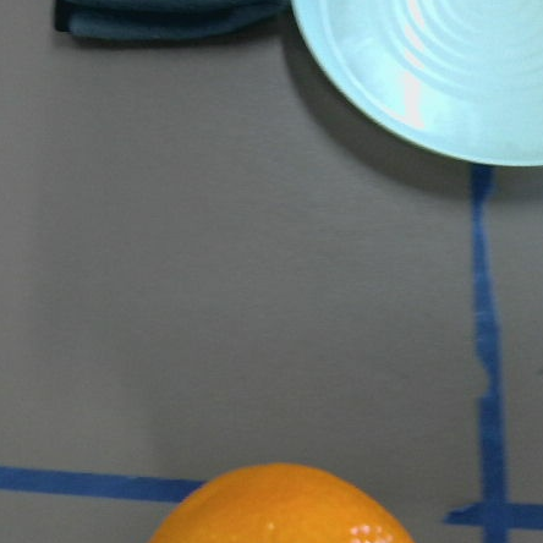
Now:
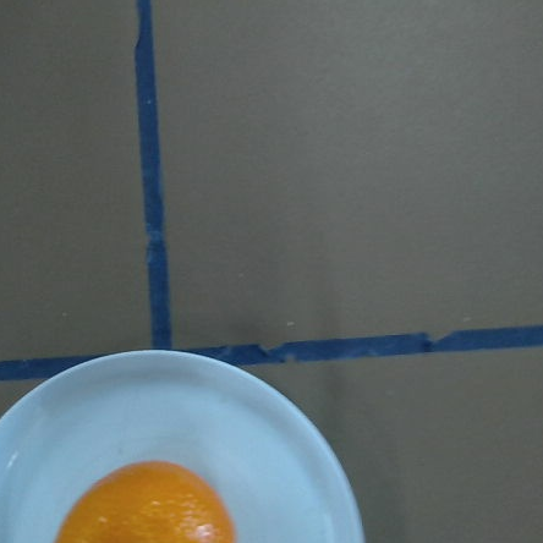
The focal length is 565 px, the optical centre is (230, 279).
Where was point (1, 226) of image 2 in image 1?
out of view
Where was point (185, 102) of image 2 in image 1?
out of view
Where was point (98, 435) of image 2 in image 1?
out of view
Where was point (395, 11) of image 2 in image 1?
out of view
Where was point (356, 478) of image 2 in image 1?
out of view
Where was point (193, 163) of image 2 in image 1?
out of view
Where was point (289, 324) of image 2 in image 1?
out of view
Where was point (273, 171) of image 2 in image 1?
out of view
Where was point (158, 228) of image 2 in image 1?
out of view
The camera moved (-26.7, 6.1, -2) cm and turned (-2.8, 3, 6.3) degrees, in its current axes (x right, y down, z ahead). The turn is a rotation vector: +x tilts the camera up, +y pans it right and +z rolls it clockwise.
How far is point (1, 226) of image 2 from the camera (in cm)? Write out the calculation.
In image 1: out of view, so can't triangulate
Estimated depth ≈ 28.6 cm
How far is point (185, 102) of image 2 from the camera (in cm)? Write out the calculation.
In image 1: out of view, so can't triangulate
Estimated depth ≈ 28.8 cm
